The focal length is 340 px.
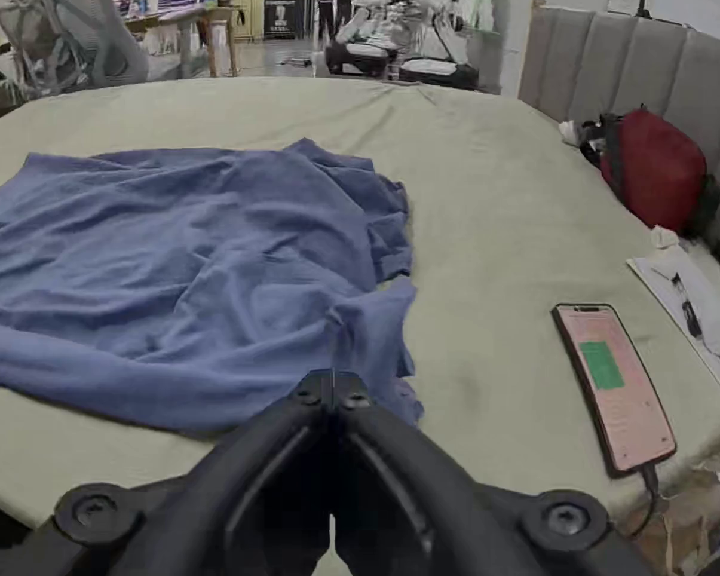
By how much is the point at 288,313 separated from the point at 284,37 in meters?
7.208

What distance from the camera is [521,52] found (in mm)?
2321

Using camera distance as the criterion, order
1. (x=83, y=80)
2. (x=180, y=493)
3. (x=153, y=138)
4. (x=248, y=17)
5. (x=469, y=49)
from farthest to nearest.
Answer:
(x=248, y=17)
(x=469, y=49)
(x=83, y=80)
(x=153, y=138)
(x=180, y=493)

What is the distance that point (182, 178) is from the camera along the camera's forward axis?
36.4 centimetres

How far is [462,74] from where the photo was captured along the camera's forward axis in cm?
245.0

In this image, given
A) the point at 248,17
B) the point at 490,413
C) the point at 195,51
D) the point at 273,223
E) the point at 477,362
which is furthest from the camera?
the point at 248,17

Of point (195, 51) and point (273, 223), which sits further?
point (195, 51)

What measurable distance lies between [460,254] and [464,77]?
287.6cm

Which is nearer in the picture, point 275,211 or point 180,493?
point 180,493

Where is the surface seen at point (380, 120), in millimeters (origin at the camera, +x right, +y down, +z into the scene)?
(45, -338, 632)

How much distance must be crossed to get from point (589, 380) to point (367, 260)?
0.694ft

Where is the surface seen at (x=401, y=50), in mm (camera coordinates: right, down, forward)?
(539, -2750, 3302)

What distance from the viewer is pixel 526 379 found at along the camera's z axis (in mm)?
239

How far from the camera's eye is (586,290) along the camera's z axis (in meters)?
0.315

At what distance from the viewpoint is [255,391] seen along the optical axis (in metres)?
0.181

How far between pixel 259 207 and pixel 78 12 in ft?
4.220

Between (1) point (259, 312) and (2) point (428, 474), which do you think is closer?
(2) point (428, 474)

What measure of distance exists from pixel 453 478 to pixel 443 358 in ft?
0.619

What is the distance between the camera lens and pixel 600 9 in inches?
71.97

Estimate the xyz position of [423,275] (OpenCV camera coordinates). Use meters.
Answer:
(0.059, -0.011, 0.314)

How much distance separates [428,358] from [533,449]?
102 millimetres

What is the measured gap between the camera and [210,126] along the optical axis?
548 millimetres

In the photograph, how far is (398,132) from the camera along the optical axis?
585mm
